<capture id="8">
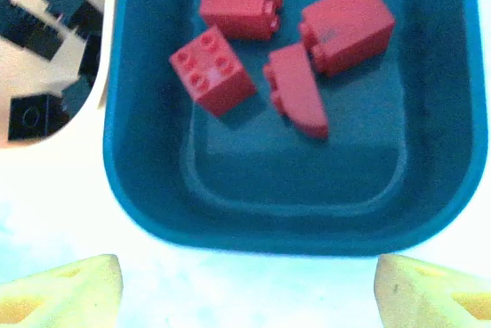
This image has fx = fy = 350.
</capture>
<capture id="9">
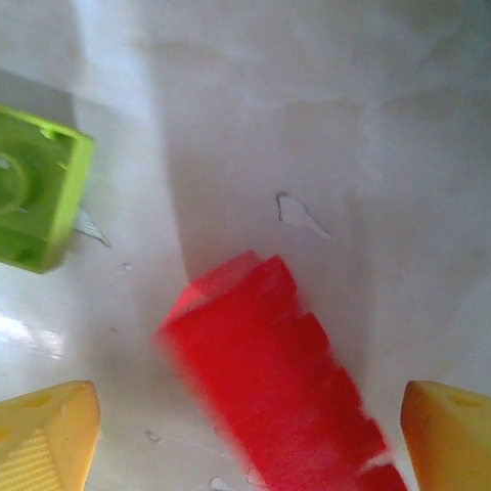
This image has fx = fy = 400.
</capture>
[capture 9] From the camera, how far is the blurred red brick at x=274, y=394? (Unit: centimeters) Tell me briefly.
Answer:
It's about 7.4 cm away.
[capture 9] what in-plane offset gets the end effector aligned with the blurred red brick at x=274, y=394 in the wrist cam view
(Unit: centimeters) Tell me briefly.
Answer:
0.4 cm to the right and 1.7 cm up, then it's aligned.
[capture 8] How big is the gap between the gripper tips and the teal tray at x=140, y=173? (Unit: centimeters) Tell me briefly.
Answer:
Close to 10.3 cm.
